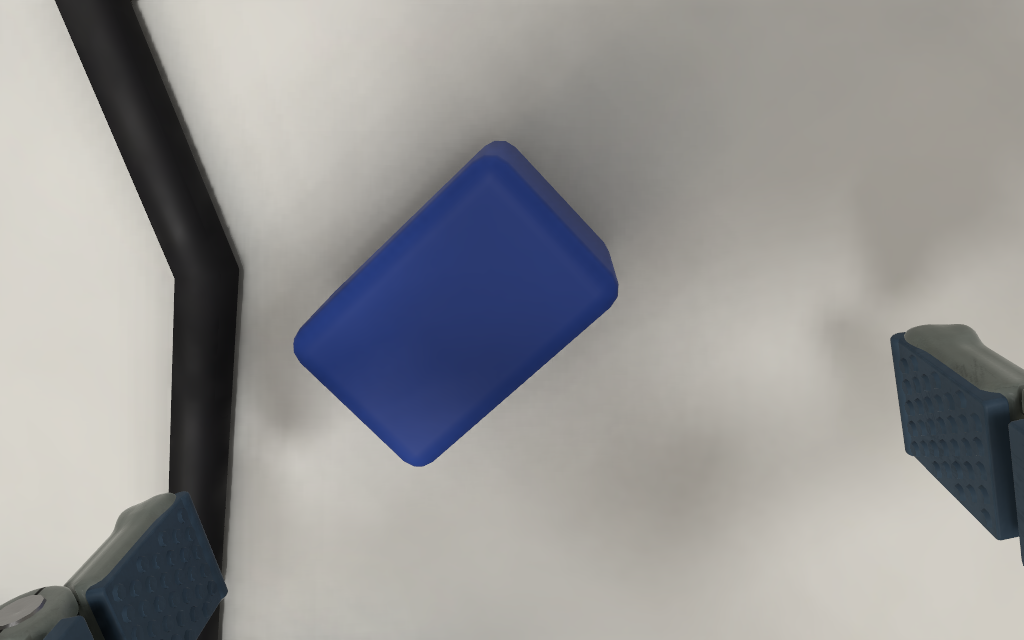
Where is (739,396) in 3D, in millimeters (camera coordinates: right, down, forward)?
(57, 19, 215)

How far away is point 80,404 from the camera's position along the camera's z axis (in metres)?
0.224

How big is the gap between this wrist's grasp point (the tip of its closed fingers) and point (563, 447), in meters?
0.052

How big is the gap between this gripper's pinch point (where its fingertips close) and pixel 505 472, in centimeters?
5.6

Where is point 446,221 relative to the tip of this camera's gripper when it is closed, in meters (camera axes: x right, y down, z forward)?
(-0.018, -0.048, -0.004)

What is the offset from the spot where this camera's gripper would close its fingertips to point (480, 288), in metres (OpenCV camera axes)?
(-0.011, -0.036, -0.001)

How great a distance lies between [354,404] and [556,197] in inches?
2.44

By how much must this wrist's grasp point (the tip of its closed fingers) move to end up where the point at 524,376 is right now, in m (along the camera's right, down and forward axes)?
(-0.003, -0.018, 0.005)

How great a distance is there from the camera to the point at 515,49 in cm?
19.4

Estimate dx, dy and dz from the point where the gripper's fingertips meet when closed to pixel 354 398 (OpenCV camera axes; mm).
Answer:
(-38, -13, 7)

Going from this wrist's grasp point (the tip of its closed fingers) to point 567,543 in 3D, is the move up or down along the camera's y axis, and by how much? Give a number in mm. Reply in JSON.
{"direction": "down", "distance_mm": 30}

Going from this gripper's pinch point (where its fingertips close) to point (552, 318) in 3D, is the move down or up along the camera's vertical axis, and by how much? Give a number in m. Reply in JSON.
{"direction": "up", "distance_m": 0.030}

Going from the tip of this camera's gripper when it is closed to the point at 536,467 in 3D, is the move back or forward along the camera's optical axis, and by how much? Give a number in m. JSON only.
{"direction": "forward", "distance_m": 0.054}

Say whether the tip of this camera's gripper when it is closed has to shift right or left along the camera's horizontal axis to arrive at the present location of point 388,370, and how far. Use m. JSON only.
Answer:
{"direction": "left", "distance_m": 0.030}

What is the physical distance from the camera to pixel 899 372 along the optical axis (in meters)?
0.158

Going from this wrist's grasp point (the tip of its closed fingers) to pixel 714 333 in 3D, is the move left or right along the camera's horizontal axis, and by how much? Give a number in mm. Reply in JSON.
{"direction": "right", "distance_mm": 44}

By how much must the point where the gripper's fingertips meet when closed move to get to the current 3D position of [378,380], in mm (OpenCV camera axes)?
(-32, -17, 6)

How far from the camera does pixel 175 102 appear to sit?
20.1 centimetres

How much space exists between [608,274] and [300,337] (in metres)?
0.064

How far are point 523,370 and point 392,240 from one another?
0.121 ft
